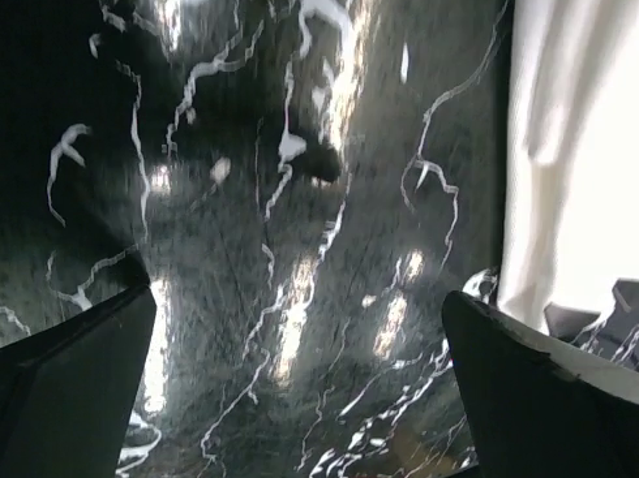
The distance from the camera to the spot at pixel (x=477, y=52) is 151 millimetres.
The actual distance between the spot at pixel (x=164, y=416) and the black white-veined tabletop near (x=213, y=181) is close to 105 millimetres.
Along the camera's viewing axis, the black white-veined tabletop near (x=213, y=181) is 140 millimetres out.
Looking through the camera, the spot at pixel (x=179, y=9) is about 110 millimetres away.
